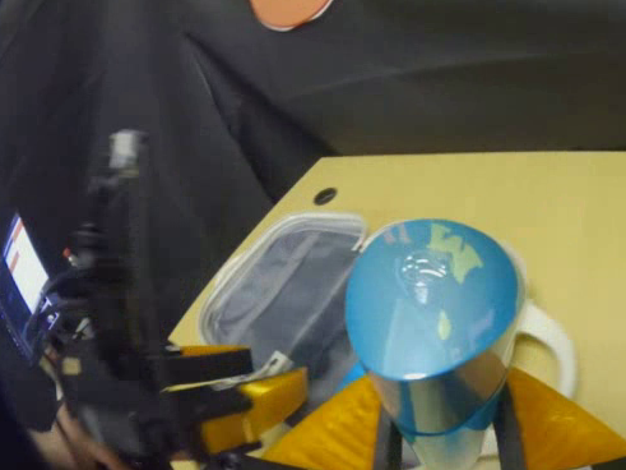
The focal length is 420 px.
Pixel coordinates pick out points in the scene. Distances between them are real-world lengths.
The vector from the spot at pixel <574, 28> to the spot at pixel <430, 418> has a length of 66.9cm.
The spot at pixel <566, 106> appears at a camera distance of 58.8cm.
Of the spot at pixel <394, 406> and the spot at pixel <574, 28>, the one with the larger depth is the spot at pixel <574, 28>.
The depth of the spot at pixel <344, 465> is 8.9cm.
